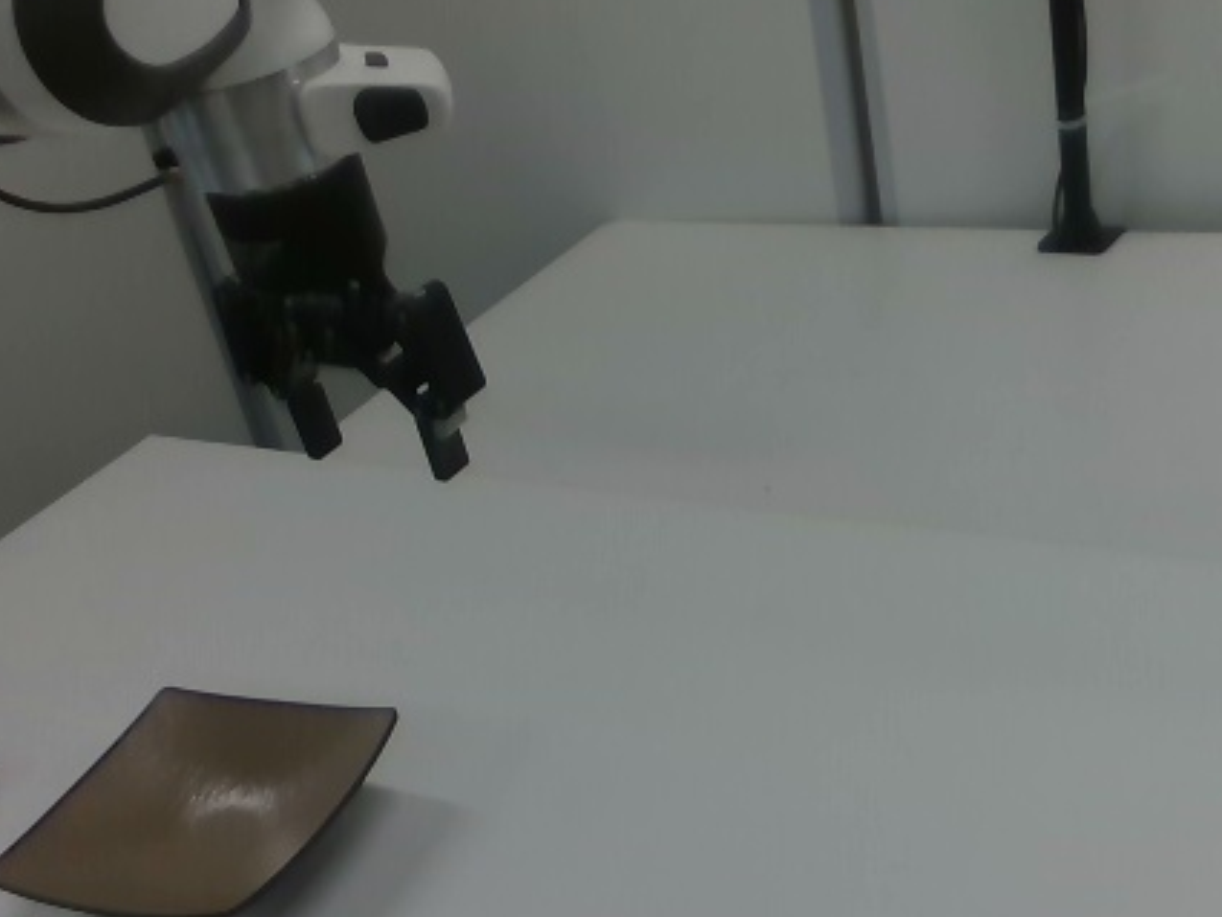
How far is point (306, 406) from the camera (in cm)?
92.6
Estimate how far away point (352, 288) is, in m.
0.842
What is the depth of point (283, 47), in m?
0.769
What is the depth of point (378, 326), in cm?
84.7
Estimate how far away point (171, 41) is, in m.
0.695
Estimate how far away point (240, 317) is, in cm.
89.7
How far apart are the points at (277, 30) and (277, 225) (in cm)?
8.8
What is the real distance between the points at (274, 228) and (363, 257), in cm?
4.5
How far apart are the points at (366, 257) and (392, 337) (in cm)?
4.8
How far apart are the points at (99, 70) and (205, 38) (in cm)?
5.0
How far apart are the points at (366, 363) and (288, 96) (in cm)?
13.6
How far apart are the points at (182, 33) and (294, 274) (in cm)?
14.4
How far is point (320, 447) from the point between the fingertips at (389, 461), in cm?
4.5
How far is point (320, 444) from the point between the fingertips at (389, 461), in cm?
4.5
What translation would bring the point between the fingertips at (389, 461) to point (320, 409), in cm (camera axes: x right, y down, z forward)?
-3.9, -2.9, 1.3
